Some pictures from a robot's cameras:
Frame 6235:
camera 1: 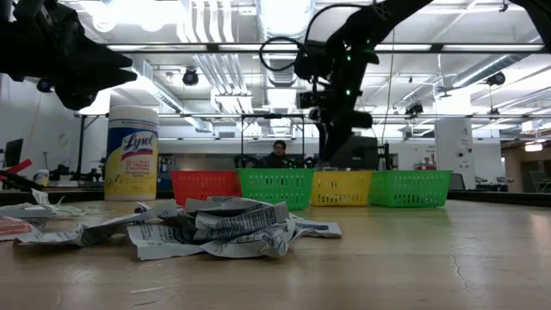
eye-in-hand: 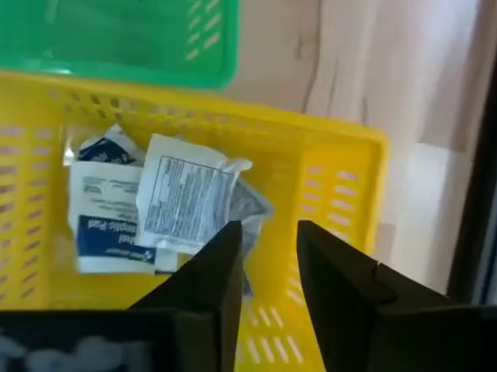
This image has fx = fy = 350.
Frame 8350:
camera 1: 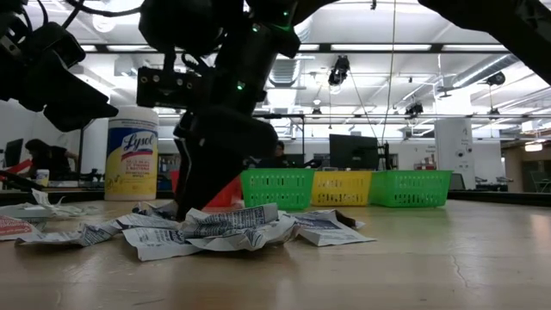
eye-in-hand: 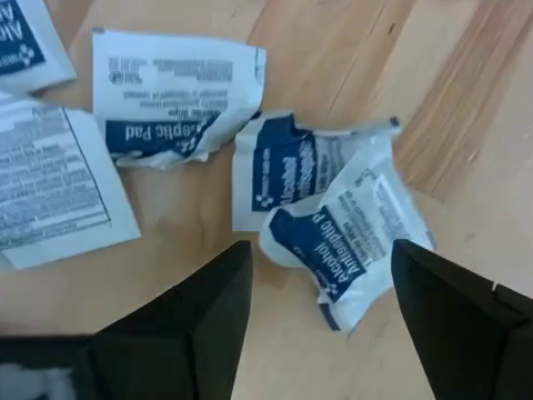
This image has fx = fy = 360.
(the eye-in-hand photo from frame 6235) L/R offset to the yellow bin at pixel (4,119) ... Left 9.4 centimeters.
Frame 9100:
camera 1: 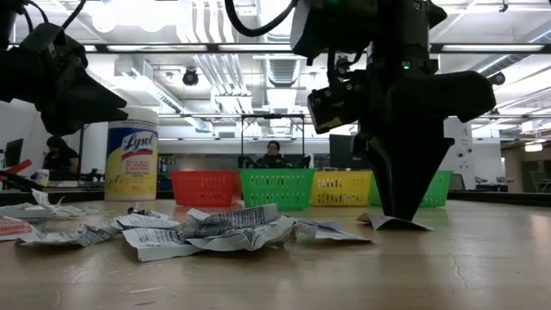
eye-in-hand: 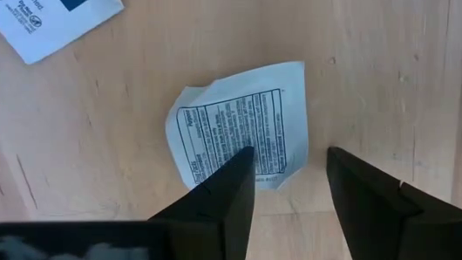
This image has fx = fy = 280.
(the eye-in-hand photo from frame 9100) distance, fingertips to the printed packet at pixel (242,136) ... 2.5 centimeters.
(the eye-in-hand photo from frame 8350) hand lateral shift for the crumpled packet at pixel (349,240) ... Right 0.6 centimeters.
